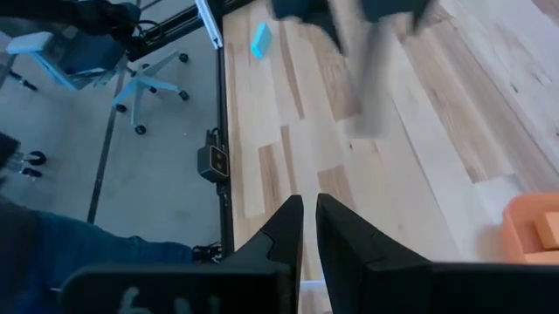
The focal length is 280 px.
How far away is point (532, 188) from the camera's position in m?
0.304

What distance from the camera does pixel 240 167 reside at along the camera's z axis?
1.537ft

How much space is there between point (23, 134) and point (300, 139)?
348.6cm

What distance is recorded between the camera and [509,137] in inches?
13.16

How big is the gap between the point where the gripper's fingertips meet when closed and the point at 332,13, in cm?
21.3

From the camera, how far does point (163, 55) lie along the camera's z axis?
2332 mm

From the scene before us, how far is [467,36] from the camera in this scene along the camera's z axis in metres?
0.414

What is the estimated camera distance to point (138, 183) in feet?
5.989

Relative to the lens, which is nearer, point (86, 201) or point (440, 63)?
point (440, 63)

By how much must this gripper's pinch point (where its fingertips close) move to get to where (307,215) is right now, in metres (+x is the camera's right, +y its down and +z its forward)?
(0.024, 0.058, 0.280)

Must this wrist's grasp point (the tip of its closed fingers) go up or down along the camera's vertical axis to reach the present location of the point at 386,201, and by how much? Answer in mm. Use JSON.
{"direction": "down", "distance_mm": 34}

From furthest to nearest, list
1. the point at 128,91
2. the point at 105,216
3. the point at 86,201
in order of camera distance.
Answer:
the point at 128,91, the point at 86,201, the point at 105,216

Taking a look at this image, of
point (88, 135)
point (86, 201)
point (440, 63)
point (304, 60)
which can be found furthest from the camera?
point (88, 135)

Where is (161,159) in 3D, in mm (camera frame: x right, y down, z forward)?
(-796, -4, 1840)

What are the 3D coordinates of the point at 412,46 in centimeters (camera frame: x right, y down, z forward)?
(20.5, -17.9, 44.2)

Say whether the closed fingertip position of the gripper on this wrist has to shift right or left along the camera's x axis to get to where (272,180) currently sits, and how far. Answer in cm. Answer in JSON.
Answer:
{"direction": "left", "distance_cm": 2.6}

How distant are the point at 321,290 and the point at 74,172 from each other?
2.478m

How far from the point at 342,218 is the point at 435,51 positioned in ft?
1.445

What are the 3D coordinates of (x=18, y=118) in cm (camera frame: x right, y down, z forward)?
(-281.1, -44.4, 297.0)

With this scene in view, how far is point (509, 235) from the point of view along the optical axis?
0.258 meters

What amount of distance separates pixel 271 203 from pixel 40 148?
9.970ft

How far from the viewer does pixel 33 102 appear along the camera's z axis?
3011 mm

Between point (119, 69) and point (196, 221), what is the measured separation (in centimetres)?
106.4

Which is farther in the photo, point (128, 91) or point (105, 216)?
point (128, 91)

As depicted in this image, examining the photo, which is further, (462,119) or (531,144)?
(462,119)

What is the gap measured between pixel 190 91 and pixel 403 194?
76.64 inches

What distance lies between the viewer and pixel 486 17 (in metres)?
0.415
